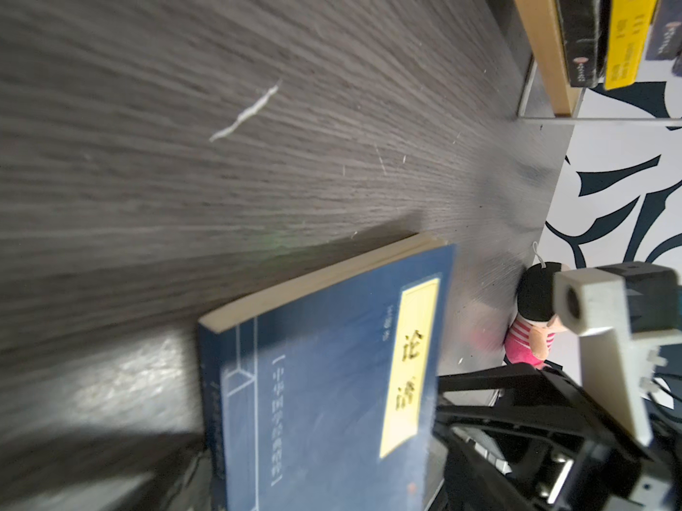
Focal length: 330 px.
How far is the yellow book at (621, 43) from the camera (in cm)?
14.7
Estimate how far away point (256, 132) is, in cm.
7.8
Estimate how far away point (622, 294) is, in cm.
16.4
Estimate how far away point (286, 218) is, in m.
0.094
